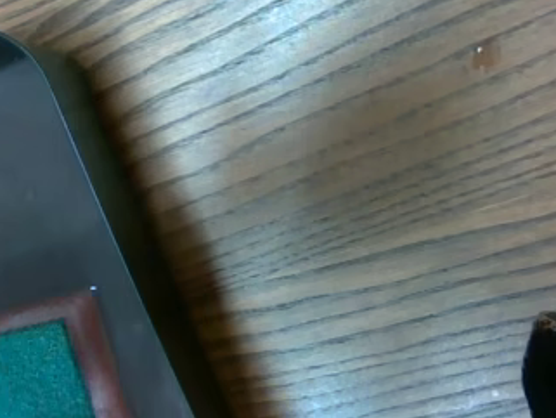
measured fingertip distance to the green sponge (mm): 155
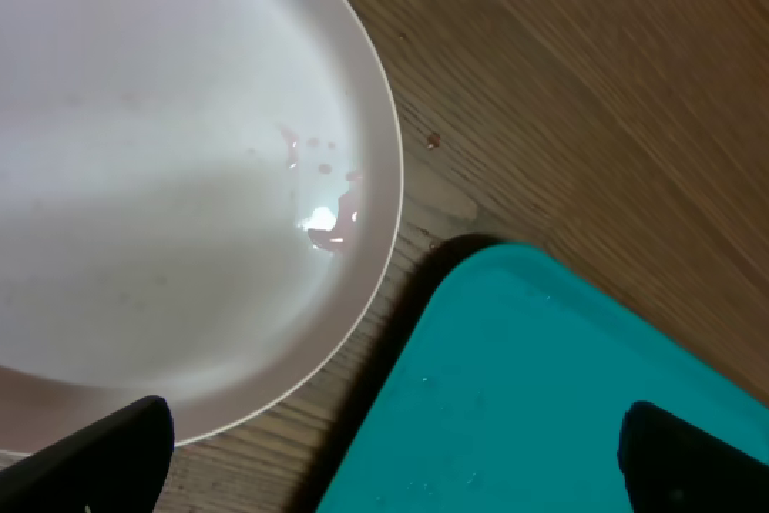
measured fingertip distance to the turquoise tray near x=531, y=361 (mm): 190
